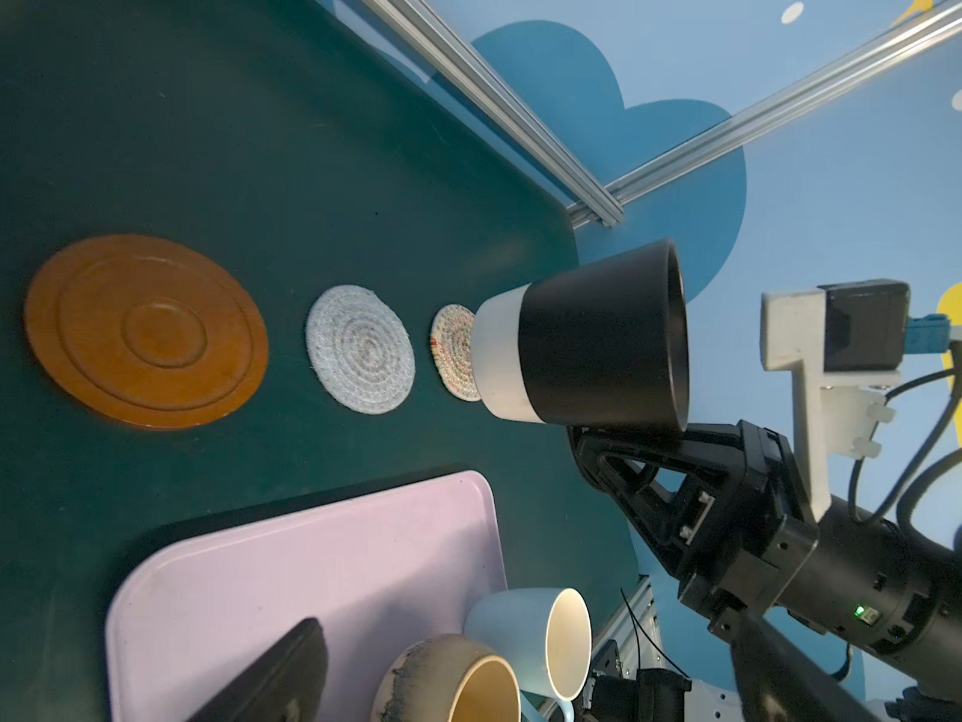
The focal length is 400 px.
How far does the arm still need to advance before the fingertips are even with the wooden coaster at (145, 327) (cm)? Around 16.8 cm to go.
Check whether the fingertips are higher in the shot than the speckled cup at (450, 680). Yes.
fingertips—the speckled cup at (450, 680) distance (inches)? Approximately 8.9 in.
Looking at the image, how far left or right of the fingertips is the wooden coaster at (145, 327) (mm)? For the wooden coaster at (145, 327): 218 mm left.
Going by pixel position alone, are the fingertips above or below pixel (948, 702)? The fingertips appear above pixel (948, 702) in the photo.
